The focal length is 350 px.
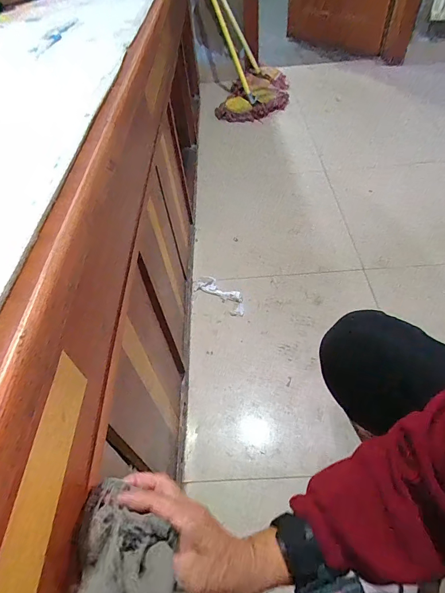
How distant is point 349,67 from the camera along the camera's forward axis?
6.460 ft

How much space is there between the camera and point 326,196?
133.4 centimetres

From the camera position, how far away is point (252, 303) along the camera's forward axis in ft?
3.48

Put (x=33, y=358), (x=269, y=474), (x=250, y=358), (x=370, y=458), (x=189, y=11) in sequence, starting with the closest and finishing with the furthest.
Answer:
(x=33, y=358) < (x=370, y=458) < (x=269, y=474) < (x=250, y=358) < (x=189, y=11)

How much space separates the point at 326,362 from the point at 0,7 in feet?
3.18

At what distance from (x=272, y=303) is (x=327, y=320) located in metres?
0.17

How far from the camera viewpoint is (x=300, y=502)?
368 mm

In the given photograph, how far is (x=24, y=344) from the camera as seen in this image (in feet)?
0.67

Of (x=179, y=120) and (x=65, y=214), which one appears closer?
(x=65, y=214)

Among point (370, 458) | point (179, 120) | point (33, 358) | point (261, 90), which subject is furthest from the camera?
point (261, 90)

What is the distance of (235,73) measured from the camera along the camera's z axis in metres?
1.95

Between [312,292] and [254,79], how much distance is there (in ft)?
4.96

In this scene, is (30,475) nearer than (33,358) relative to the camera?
No

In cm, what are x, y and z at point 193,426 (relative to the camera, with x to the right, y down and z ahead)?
(-7.0, 31.4, 84.0)

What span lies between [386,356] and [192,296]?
0.69 meters

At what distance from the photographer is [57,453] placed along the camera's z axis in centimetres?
29.7

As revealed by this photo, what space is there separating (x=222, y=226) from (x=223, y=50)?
3.397ft

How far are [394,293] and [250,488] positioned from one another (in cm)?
68.6

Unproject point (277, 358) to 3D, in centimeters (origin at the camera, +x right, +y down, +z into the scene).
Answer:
(15.0, 16.7, 94.3)

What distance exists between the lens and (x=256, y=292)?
109.0 cm

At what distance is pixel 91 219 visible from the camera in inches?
11.71

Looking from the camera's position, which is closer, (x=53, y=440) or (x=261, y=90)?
(x=53, y=440)

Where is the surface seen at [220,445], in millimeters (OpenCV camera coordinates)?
(-5, 346, 810)
